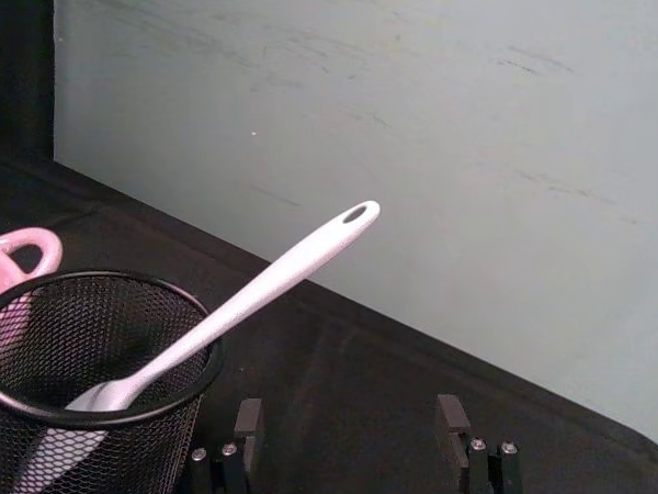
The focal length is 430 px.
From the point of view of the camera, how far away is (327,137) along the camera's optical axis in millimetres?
700

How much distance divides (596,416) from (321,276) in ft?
1.600

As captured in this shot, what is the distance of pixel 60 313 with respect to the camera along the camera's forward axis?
19.6 centimetres

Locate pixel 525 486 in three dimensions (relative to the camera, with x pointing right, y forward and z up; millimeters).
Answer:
(139, 304, -170)

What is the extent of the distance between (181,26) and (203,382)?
2.322ft

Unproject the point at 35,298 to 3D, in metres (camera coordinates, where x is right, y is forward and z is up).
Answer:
(-0.129, 0.185, -0.022)

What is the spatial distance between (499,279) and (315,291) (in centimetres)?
39.8

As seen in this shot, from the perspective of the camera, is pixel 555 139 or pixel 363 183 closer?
pixel 555 139

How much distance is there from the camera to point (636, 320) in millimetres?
660

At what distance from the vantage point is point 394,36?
0.621m

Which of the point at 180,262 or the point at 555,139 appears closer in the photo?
the point at 180,262

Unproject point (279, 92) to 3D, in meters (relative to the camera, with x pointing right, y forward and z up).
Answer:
(-0.081, 0.696, 0.248)

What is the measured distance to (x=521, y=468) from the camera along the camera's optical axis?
12.44 inches

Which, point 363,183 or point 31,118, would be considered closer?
point 363,183

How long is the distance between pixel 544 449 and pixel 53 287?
1.171 feet

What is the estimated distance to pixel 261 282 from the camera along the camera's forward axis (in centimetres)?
18.0

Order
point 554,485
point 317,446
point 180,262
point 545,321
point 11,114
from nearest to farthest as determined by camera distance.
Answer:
point 317,446 → point 554,485 → point 180,262 → point 545,321 → point 11,114

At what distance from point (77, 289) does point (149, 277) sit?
0.032 metres

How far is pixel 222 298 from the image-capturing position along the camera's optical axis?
373 millimetres

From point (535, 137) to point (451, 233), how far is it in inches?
7.20

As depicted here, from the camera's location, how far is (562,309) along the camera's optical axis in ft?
2.255

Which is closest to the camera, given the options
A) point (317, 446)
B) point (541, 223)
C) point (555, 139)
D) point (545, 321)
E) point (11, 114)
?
point (317, 446)

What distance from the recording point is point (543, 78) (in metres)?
0.587
